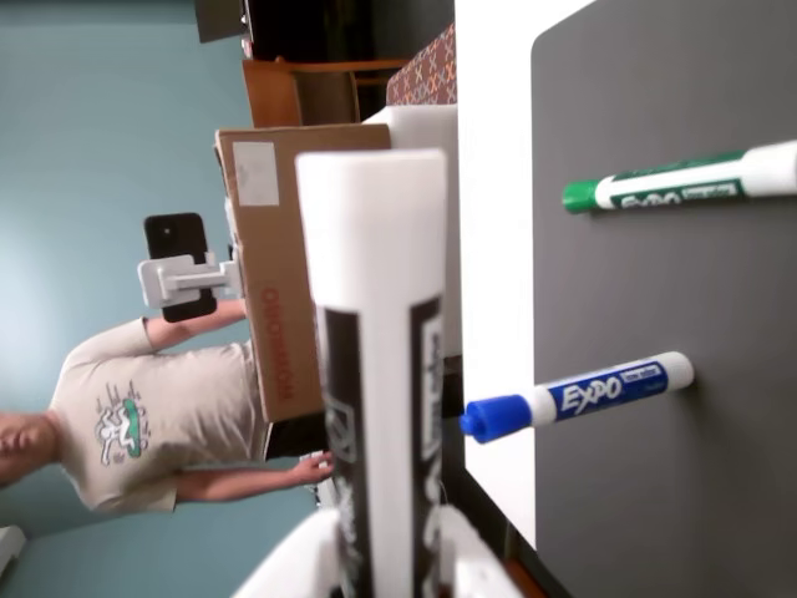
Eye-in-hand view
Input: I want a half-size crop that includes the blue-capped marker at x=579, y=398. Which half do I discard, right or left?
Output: Left
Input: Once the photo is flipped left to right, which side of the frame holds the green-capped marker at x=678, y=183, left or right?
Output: Left
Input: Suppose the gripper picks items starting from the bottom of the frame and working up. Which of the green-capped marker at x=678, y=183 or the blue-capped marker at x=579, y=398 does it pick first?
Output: The blue-capped marker
